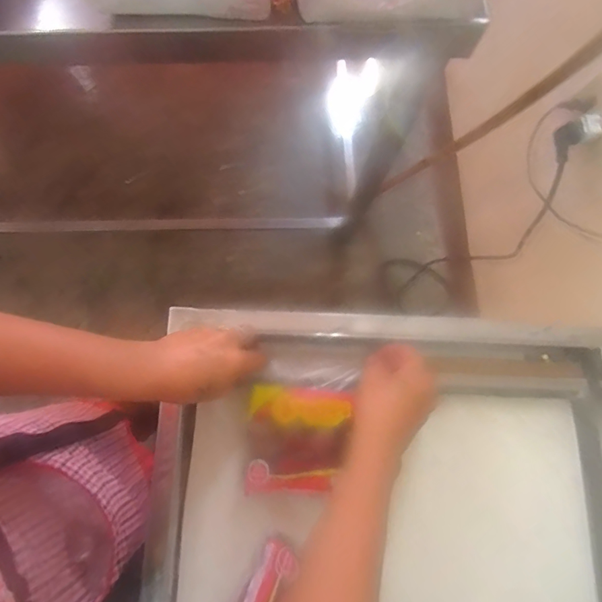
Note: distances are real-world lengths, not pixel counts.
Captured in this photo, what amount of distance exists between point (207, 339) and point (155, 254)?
86.6cm

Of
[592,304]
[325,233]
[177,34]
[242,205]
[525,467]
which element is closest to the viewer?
[177,34]

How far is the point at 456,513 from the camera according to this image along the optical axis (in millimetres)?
469

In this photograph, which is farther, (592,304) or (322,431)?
(592,304)

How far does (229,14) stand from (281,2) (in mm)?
58

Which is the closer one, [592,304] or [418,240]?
[592,304]

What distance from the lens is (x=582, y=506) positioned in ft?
1.561

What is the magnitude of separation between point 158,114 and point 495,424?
1.235 metres

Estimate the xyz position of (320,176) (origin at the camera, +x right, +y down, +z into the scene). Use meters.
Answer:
(0.052, -0.367, 1.200)

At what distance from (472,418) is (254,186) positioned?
93.6cm

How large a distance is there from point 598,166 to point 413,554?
0.612m

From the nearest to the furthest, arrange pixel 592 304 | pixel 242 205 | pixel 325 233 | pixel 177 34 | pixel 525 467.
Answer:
1. pixel 177 34
2. pixel 525 467
3. pixel 592 304
4. pixel 325 233
5. pixel 242 205

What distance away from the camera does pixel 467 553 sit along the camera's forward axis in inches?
18.17

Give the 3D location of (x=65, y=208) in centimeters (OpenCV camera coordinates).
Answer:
(-68.4, -26.9, 114.8)

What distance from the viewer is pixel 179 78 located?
1.264 metres

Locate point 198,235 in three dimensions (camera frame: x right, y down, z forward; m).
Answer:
(-0.288, -0.186, 1.137)

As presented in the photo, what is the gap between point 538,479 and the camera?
0.474 m

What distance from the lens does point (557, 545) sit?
1.515ft

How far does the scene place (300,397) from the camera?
44.1 cm

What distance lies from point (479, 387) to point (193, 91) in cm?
122.5

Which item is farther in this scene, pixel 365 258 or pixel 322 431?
pixel 365 258

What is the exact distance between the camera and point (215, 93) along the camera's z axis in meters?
1.273

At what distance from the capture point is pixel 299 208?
3.968ft
